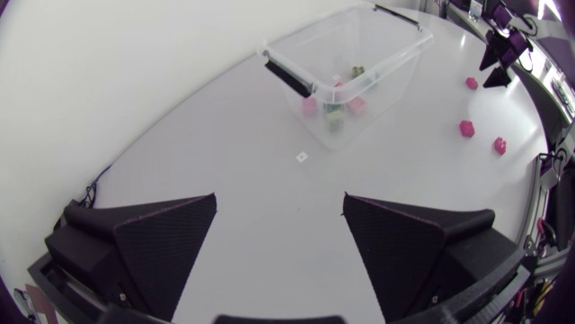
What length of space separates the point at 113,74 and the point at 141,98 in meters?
0.12

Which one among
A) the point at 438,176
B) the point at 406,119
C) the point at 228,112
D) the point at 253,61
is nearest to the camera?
the point at 438,176

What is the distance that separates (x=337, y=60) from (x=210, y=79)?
373mm

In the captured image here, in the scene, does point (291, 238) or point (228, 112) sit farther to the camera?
point (228, 112)

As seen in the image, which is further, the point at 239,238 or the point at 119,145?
the point at 119,145

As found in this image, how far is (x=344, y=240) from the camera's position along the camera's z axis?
0.940 feet

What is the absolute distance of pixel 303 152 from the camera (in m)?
0.39

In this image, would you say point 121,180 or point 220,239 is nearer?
point 220,239

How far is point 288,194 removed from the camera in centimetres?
34.7

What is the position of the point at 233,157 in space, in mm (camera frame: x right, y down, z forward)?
(-95, 21, 412)

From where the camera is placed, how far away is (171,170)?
428mm

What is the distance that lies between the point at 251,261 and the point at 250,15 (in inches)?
23.99

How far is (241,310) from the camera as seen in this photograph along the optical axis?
0.824ft

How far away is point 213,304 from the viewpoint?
26.1 centimetres

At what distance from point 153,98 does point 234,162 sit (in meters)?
0.33

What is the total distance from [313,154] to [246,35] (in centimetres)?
41.9

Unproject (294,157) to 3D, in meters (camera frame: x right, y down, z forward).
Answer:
(0.029, 0.021, 0.383)

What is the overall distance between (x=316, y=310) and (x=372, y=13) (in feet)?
1.87

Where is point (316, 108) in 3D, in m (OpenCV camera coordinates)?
(0.055, -0.057, 0.294)

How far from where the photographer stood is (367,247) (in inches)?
3.03

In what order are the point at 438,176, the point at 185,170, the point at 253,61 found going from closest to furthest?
the point at 438,176
the point at 185,170
the point at 253,61

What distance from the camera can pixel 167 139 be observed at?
0.49 meters

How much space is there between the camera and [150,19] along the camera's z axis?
1.131 feet
